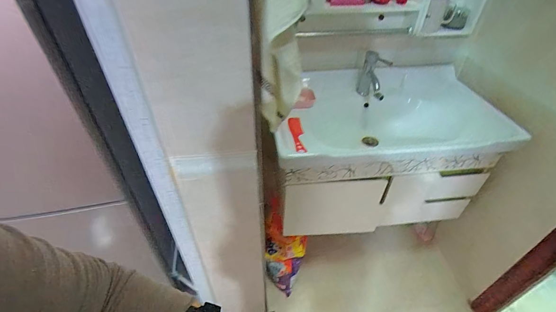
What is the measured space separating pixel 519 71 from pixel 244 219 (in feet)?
4.027

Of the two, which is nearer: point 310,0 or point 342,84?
point 310,0

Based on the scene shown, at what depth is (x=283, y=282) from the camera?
52.30 inches

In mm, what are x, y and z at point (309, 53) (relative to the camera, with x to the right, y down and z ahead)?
(113, -374, 1019)

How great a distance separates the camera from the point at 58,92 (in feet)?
1.934

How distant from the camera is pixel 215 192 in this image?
73.1 centimetres

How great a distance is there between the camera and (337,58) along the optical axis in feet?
3.549

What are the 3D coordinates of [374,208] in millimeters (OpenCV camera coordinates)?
(377, 205, 1095)

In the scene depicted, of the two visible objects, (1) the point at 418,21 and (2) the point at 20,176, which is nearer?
(2) the point at 20,176

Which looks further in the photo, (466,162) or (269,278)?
(269,278)

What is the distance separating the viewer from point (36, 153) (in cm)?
69.3

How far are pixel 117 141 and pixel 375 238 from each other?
135.6 centimetres

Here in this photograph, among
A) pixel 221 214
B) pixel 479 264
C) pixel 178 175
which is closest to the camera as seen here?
pixel 178 175

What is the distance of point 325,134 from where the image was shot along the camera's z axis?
118.5cm

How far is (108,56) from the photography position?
497mm

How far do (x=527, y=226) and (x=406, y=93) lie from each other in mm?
796

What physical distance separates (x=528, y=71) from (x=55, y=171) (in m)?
1.651

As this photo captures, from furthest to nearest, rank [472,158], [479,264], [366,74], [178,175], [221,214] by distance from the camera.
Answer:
1. [479,264]
2. [366,74]
3. [472,158]
4. [221,214]
5. [178,175]

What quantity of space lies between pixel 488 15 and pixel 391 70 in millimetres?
428

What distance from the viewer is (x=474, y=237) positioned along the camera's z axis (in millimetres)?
1375

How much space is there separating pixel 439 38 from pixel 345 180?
2.216 ft

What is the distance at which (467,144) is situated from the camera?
3.075ft

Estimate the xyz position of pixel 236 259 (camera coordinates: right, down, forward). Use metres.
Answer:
(-0.140, 0.348, 0.941)
